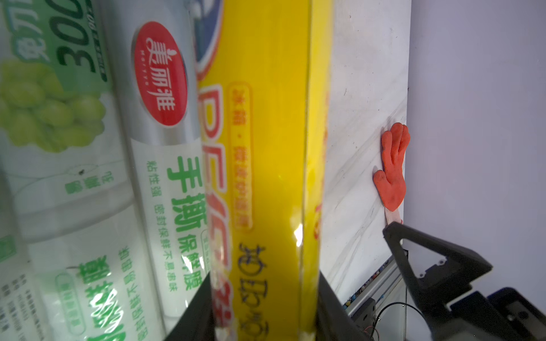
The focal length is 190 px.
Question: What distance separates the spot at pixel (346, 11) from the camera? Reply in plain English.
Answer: The camera is separated from the spot at pixel (346, 11) by 29.0 cm.

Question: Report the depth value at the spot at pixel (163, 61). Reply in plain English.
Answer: The range from the camera to the spot at pixel (163, 61) is 11.1 cm.

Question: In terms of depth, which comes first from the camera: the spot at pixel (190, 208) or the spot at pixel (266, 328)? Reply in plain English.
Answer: Comparing the spot at pixel (190, 208) with the spot at pixel (266, 328), the nearer to the camera is the spot at pixel (266, 328).

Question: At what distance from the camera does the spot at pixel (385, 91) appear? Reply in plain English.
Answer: The depth of the spot at pixel (385, 91) is 39.3 cm.

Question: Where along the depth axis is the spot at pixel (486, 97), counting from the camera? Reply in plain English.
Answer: Seen from the camera, the spot at pixel (486, 97) lies at a depth of 39.8 cm.

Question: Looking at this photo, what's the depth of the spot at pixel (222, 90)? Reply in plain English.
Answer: The spot at pixel (222, 90) sits 5.3 cm from the camera.

